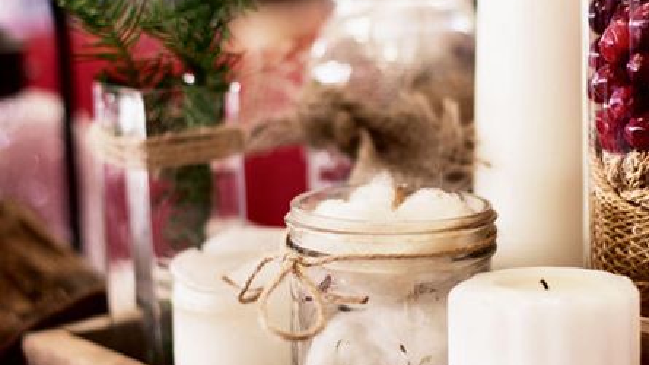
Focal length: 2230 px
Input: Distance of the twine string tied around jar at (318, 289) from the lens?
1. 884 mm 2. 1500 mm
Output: 1
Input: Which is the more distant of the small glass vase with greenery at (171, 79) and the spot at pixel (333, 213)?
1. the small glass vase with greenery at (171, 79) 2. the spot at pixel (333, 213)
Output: 1
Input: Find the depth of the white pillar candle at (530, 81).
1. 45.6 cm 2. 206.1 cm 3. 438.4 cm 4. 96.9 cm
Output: 4
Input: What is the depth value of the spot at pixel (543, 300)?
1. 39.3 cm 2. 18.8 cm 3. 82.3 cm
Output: 3
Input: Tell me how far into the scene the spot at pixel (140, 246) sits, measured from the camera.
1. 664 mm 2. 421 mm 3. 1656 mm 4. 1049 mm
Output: 4
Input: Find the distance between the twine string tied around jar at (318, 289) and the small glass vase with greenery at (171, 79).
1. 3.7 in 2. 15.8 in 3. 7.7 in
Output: 3
